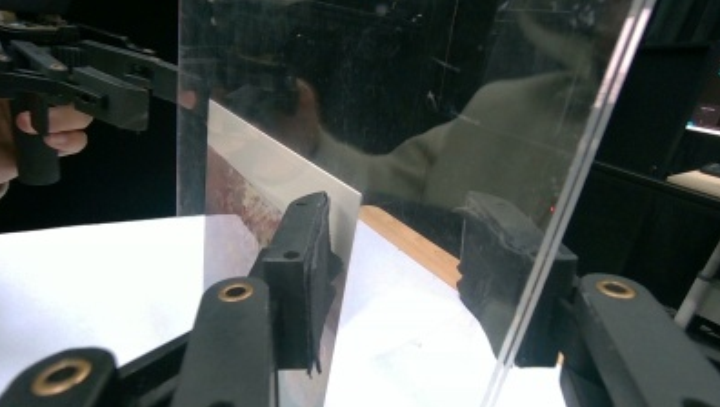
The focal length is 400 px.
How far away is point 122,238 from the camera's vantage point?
19.73 inches

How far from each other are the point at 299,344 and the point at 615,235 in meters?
1.804

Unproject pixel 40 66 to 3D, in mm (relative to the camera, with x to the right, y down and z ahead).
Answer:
(-170, -73, 211)

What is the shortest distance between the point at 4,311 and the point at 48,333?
5.5 centimetres

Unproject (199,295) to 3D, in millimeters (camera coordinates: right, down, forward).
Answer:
(-173, 99, 428)

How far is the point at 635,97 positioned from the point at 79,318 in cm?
183.8

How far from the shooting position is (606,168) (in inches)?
39.67

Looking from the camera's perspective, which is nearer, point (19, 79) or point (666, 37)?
point (19, 79)

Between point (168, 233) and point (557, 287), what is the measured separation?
0.544m

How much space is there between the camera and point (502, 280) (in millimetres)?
74

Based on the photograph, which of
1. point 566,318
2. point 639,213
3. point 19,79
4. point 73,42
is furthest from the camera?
point 639,213

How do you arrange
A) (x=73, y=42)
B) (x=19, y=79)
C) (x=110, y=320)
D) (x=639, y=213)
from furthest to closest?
(x=639, y=213) → (x=110, y=320) → (x=73, y=42) → (x=19, y=79)

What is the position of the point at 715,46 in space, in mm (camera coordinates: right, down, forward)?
(1144, -507, 1247)

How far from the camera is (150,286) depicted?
1.400 ft

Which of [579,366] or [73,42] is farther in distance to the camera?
[73,42]

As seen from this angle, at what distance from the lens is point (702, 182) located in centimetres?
104.2

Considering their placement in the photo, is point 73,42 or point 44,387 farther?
point 73,42

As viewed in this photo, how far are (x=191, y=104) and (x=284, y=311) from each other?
0.192 metres

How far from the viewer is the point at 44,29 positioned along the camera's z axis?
0.245m

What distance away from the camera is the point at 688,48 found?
4.438ft

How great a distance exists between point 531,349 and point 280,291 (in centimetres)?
5.1

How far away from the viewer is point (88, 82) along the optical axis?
0.700 feet

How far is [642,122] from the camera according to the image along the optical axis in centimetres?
148.0
